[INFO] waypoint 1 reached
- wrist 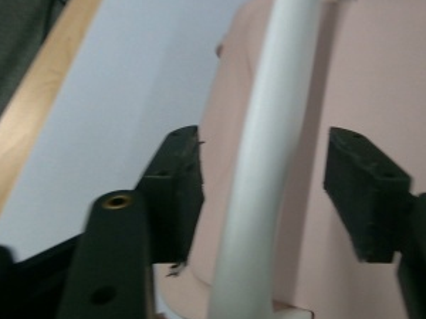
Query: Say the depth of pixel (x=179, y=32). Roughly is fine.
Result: 41 cm
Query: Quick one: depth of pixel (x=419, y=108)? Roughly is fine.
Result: 15 cm
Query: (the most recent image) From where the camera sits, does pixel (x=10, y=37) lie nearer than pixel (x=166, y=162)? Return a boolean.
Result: false
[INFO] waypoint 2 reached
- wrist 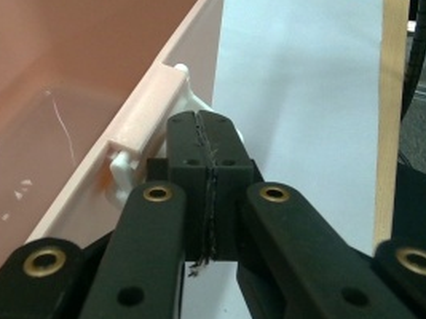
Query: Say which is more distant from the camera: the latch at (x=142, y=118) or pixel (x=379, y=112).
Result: pixel (x=379, y=112)
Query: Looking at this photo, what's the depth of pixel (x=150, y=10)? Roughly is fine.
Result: 20 cm
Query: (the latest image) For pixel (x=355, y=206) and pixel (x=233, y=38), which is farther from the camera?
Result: pixel (x=233, y=38)
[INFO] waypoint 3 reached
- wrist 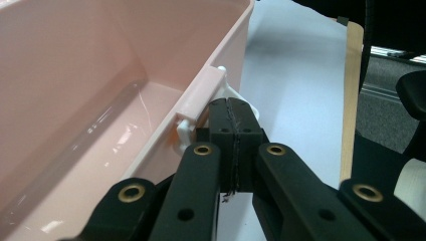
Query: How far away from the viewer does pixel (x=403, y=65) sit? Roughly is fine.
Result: 125 cm
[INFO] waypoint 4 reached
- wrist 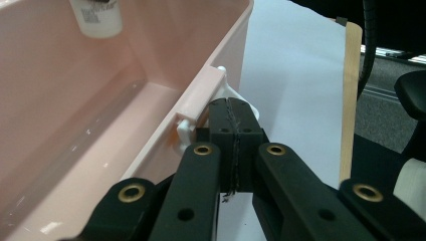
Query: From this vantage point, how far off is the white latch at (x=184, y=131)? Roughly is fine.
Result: 8 cm
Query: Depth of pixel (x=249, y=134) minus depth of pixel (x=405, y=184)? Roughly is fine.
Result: -21 cm
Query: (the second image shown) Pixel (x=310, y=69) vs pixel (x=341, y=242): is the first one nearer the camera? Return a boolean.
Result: false
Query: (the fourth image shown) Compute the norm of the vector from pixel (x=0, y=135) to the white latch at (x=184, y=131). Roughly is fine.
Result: 18 cm
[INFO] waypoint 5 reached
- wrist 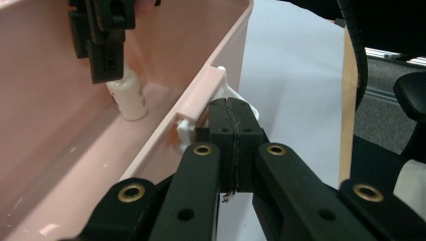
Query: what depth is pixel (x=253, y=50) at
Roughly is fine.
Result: 33 cm
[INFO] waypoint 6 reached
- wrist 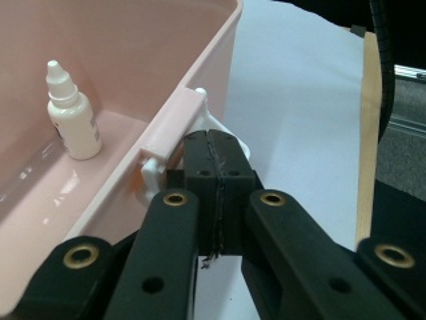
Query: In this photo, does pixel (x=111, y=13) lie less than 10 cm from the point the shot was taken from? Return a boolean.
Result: false
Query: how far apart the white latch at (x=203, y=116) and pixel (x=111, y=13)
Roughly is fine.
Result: 15 cm
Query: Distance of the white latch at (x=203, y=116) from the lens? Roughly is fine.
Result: 10 cm
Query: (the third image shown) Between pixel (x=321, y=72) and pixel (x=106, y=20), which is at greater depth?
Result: pixel (x=321, y=72)
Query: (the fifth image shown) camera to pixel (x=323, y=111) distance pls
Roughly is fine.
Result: 26 cm
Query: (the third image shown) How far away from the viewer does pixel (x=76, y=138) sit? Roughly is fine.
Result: 23 cm
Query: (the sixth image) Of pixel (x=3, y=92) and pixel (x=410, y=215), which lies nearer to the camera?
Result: pixel (x=3, y=92)
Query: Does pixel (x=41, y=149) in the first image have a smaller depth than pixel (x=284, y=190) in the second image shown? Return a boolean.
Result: false
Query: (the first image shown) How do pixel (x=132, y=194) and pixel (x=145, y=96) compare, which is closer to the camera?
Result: pixel (x=132, y=194)
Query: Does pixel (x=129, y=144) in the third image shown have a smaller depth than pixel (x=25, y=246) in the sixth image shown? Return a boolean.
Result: false
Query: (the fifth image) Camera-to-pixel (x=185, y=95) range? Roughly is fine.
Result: 8 cm
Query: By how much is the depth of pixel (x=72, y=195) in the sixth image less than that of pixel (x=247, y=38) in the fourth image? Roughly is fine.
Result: 13 cm
